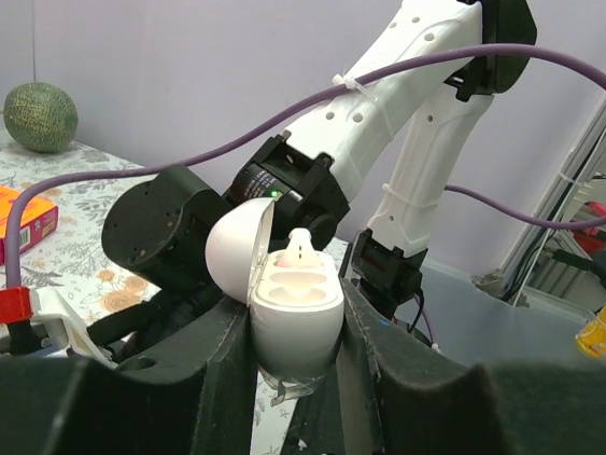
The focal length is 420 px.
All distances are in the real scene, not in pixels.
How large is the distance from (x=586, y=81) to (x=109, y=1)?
32.96 inches

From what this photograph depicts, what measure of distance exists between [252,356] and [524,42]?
1.263 ft

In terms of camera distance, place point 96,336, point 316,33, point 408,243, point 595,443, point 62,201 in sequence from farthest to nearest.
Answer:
point 316,33 → point 62,201 → point 408,243 → point 96,336 → point 595,443

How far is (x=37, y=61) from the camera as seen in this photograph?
2.833ft

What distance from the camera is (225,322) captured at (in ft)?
0.328

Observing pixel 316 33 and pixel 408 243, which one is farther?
pixel 316 33

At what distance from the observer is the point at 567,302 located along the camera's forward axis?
84.8 cm

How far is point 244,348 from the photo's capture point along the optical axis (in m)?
0.108

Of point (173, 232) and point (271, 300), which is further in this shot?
point (173, 232)

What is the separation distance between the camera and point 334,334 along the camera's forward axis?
4.11 inches

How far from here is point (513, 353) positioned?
64.4cm

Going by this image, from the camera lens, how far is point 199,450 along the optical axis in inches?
2.76

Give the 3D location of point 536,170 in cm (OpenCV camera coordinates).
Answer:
(41.0, -9.9, 73.9)

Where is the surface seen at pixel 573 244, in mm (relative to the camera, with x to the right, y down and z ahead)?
(691, 43, 1071)

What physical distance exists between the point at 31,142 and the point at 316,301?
0.818 meters

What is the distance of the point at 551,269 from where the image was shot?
3.410 ft

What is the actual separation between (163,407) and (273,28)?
778mm

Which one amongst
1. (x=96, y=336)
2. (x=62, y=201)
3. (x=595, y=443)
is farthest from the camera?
(x=62, y=201)

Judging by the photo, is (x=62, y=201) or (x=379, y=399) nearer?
(x=379, y=399)

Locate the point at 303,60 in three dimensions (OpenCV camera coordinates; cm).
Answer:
(0.0, -29.3, 74.8)

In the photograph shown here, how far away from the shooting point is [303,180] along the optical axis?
0.297 m

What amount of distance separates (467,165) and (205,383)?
768 mm

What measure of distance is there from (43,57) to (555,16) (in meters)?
0.941
